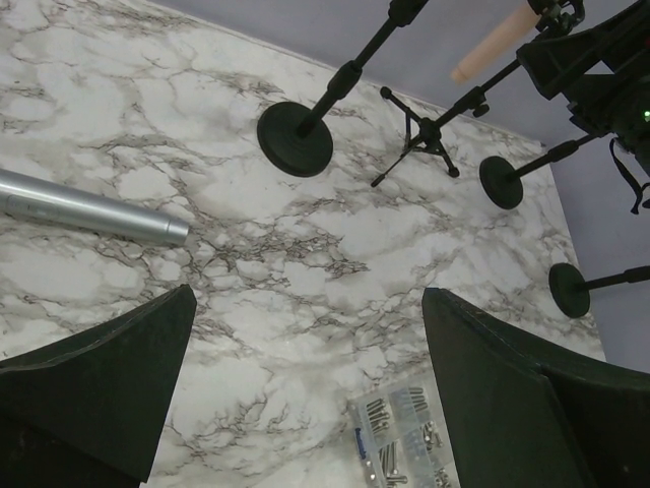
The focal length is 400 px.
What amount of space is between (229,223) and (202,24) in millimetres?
286

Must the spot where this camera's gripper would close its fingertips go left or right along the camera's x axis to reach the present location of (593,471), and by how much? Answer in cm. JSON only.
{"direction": "right", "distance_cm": 4.8}

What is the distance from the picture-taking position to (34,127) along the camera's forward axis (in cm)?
38.6

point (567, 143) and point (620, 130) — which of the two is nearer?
point (620, 130)

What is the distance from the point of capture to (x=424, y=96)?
73.1 centimetres

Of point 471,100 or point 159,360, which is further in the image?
point 471,100

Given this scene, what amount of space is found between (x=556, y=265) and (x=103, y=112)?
31.27 inches

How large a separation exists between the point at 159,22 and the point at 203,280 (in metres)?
0.337

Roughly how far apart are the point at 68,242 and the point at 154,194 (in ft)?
0.314

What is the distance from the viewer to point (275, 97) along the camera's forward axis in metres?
0.554

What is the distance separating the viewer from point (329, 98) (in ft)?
1.509

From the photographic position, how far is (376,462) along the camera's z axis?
1.371 ft

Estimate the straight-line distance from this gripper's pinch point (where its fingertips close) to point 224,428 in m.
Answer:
0.302

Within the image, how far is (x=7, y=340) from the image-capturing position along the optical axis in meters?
0.326

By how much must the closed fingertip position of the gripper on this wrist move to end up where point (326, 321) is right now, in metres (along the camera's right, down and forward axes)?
(0.005, 0.070, 0.335)

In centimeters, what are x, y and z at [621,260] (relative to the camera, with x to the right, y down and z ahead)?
(59.6, 2.4, 79.9)

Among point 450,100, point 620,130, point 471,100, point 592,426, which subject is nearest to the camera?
point 592,426

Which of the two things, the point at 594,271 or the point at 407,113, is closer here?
the point at 407,113

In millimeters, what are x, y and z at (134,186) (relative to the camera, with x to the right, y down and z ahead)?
(-204, -66, 417)

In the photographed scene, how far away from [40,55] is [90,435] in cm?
47.7

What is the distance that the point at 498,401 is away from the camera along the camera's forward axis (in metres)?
0.087

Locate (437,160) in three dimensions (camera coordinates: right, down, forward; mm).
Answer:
(192, -156, 696)

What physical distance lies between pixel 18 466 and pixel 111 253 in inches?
14.15

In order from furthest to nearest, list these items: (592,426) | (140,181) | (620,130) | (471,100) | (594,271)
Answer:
(594,271), (471,100), (140,181), (620,130), (592,426)

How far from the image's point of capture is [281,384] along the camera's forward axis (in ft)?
1.417

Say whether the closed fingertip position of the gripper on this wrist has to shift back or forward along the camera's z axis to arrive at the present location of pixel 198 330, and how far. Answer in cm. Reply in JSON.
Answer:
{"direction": "forward", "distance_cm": 25.6}

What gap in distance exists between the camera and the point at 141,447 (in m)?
0.107
